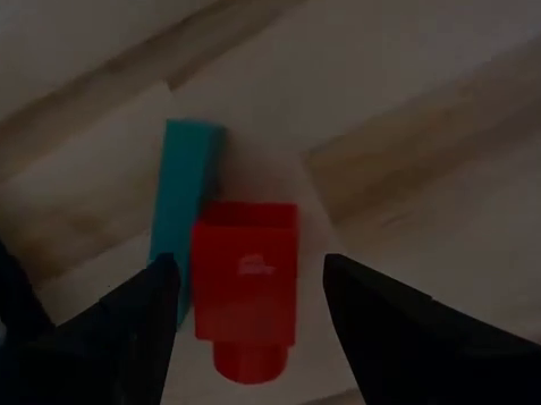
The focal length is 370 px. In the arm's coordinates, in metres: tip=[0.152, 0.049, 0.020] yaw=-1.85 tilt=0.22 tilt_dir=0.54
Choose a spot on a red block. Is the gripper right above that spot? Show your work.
Red block: pixel (245, 233)
Where the gripper would land: (255, 268)
Offset right in the image ~ -0.003 m
Offset up in the image ~ 0.012 m
Image right, in the arm's axes = (cos(yaw), sin(yaw)) = (cos(-1.85), sin(-1.85)) = (-0.276, -0.961)
Image up, in the arm's axes = (-sin(yaw), cos(yaw)) = (0.961, -0.276)
Move = offset right * image right + offset up * image up = -0.003 * (-0.276, -0.961) + 0.012 * (0.961, -0.276) = (0.012, 0.000) m
Goal = tip + move = (0.152, 0.049) + (0.012, 0.000) = (0.164, 0.049) m
Length of the move = sqrt(0.012**2 + 0.000**2) = 0.012 m
Lined up (within 0.02 m)? 0.012 < 0.02, so yes
